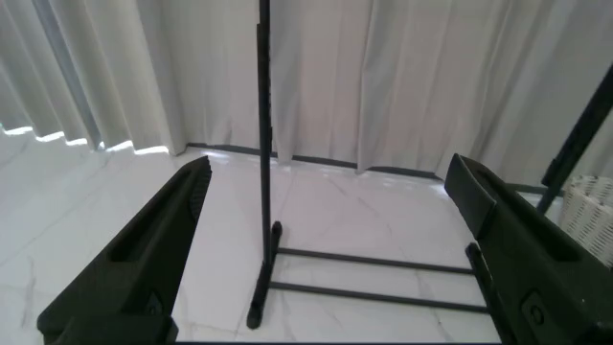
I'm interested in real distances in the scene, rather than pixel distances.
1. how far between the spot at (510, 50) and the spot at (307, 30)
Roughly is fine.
Somewhere around 79 cm.
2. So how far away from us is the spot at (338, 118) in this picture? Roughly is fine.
Its depth is about 147 cm.
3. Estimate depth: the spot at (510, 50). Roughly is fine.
It's 118 cm away.
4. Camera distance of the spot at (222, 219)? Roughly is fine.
Roughly 122 cm from the viewpoint.
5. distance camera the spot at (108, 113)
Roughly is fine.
About 150 cm.
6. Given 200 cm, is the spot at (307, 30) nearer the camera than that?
yes
